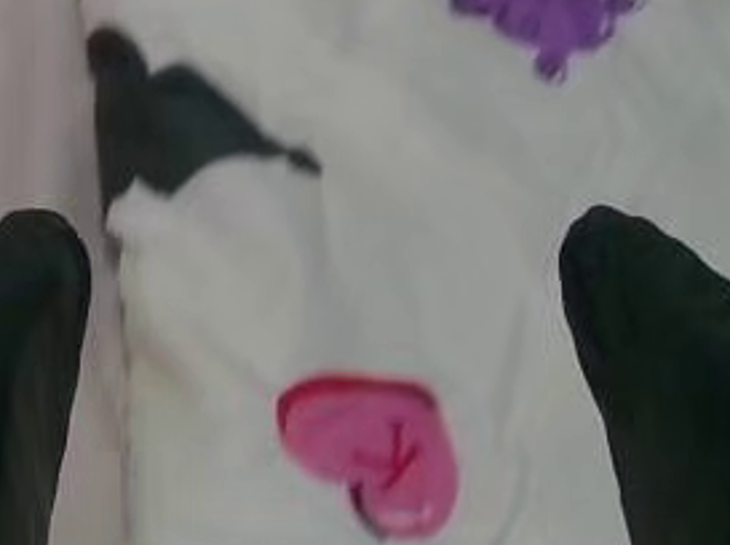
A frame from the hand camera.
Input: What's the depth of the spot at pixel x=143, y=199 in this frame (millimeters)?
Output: 480 mm.
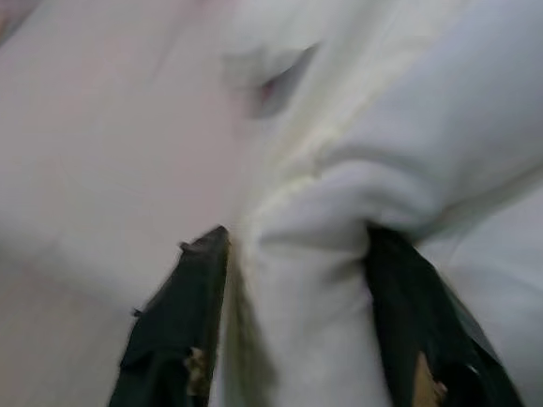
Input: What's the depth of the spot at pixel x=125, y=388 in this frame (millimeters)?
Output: 64 mm.
